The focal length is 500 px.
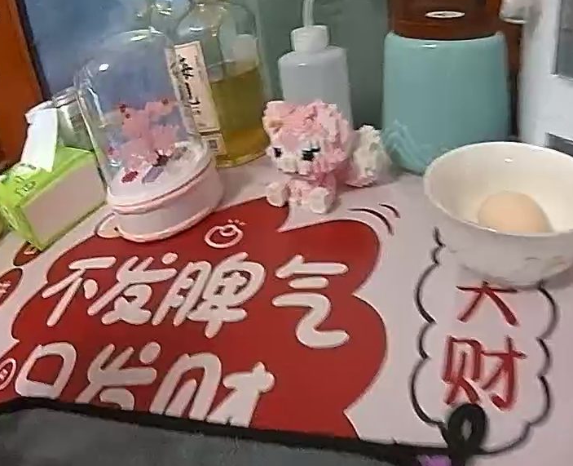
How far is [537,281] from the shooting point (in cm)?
27.5

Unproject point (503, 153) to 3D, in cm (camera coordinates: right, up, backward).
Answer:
(14.5, 6.0, -32.1)

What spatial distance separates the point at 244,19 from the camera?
1.634ft

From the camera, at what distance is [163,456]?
0.242 meters

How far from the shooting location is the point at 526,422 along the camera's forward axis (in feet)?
0.700

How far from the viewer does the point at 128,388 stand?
0.298m

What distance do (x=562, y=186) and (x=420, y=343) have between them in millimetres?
144

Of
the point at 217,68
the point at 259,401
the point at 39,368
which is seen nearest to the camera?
the point at 259,401

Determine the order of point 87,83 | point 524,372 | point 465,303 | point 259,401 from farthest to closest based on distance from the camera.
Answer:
point 87,83 > point 465,303 > point 259,401 > point 524,372

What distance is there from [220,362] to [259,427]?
5.8 centimetres

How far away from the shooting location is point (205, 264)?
0.385 m

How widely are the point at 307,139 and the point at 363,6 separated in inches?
7.39

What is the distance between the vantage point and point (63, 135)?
0.546m

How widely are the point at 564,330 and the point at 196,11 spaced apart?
43.6 centimetres

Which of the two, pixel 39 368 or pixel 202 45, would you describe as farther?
pixel 202 45

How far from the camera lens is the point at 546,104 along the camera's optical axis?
29.8 cm

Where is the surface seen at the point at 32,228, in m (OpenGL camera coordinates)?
(-0.264, 0.019, -0.468)

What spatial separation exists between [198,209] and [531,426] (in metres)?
0.320

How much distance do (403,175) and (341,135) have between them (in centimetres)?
8.2

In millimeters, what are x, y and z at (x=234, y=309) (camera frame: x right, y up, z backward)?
(-36, -50, -333)

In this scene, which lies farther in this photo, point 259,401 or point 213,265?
point 213,265

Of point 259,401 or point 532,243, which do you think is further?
point 259,401

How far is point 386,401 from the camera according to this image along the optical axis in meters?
0.246
